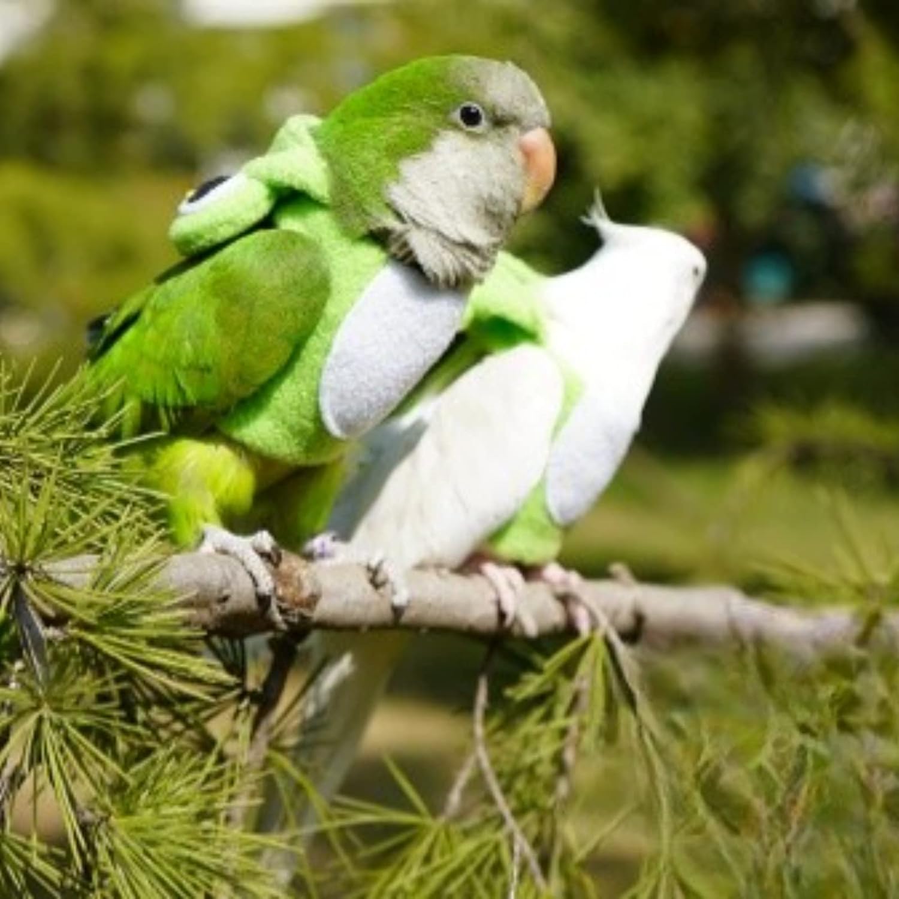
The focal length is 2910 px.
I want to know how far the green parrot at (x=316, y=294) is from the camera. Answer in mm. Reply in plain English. That's 703 mm.
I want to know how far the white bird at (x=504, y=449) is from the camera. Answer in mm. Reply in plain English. That's 815 mm.
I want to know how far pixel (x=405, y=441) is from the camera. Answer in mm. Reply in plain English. That's 827 mm.
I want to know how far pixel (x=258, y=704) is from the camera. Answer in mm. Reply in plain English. That's 675 mm.
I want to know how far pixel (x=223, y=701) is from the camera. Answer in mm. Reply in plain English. That's 666 mm.
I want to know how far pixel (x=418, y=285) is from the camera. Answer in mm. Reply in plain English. That's 709 mm.
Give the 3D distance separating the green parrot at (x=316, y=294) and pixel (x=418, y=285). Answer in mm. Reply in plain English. Just about 25 mm.
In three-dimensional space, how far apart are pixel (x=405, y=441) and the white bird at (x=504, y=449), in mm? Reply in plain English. Estimated: 30 mm.
